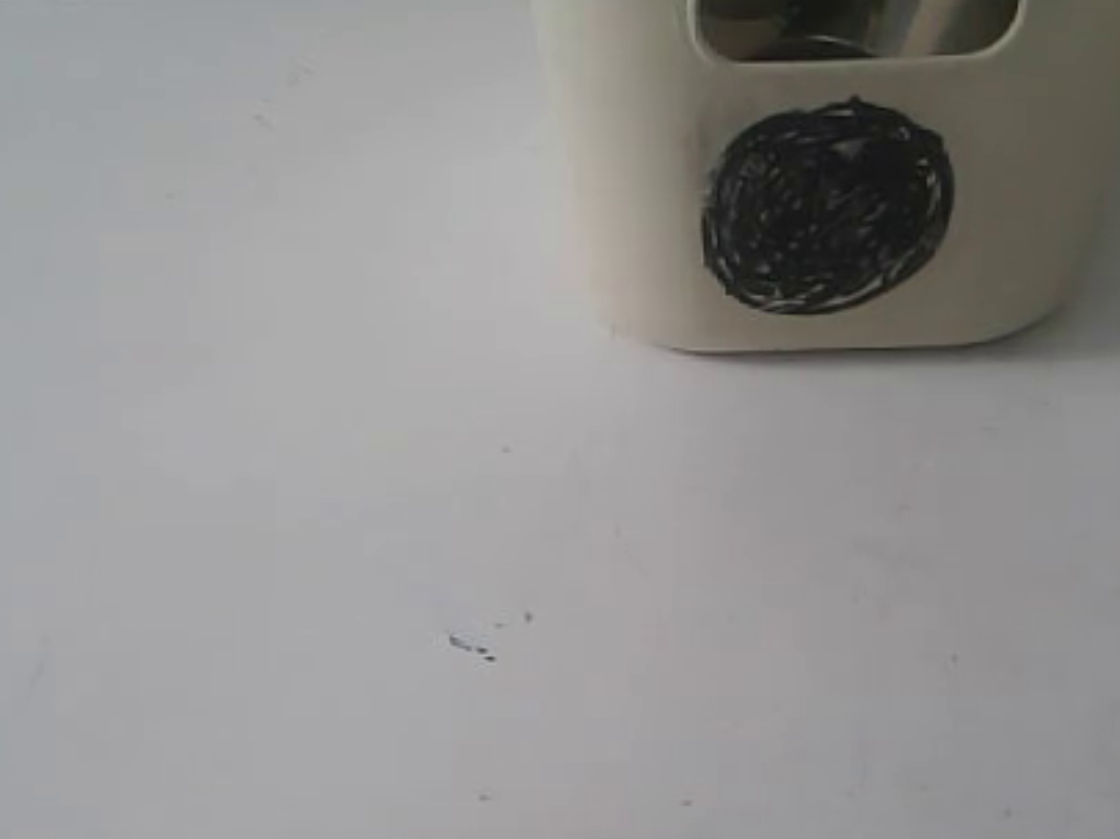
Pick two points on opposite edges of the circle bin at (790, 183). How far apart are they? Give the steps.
True size: about 14.3 cm
Edge pixels: (569, 169), (1107, 169)
Size in the image = 1107 - 569 = 538 px
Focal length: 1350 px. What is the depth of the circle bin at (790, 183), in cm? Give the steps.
Distance from the camera = focal length * true size / size in the image = 1350 * 14.3 / 538 = 35.9 cm
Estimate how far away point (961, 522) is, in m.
0.347
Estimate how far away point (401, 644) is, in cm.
32.1
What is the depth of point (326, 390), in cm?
40.2
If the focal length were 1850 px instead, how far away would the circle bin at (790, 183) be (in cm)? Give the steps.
Distance from the camera = focal length * true size / size in the image = 1850 * 14.3 / 538 = 49.2 cm
